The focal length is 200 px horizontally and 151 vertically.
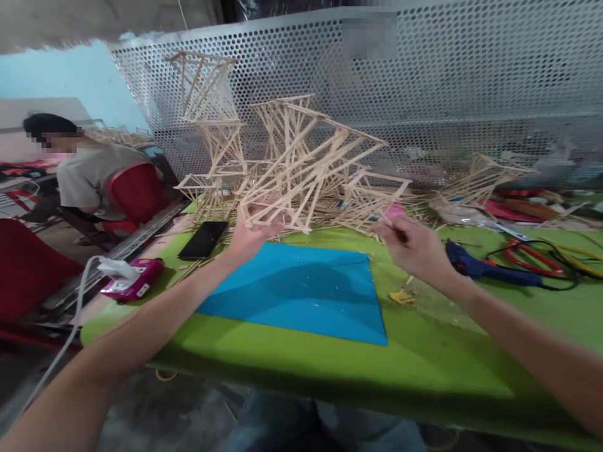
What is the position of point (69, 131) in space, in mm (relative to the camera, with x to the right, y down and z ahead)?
(-1322, -722, 944)

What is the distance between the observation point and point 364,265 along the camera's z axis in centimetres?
41.4

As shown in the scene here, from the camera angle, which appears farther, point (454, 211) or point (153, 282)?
point (454, 211)

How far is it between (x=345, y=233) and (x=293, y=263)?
0.18 metres

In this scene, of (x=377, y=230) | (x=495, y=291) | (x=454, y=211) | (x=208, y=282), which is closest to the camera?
(x=208, y=282)

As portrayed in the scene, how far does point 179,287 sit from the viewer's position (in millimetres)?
263

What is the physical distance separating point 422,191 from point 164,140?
845mm

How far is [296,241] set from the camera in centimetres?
47.3

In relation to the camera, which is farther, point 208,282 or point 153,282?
point 153,282

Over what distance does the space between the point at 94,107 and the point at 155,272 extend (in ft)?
8.02

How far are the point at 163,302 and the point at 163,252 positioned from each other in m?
0.23

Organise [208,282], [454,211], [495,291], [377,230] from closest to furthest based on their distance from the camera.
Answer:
[208,282], [377,230], [495,291], [454,211]

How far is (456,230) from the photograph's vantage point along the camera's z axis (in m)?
0.53

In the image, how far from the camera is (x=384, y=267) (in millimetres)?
418

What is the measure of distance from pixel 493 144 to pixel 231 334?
1009 mm

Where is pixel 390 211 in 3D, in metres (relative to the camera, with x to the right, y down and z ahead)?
(0.243, -0.053, 0.604)

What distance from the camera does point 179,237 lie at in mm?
465

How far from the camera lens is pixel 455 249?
0.44 m

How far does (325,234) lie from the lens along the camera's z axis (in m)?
0.50

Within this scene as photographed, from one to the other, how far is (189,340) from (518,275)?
553mm

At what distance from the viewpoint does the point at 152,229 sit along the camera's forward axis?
542 mm

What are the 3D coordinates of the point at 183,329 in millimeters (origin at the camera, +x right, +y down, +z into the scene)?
(-179, 209, 276)

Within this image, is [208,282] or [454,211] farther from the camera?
[454,211]
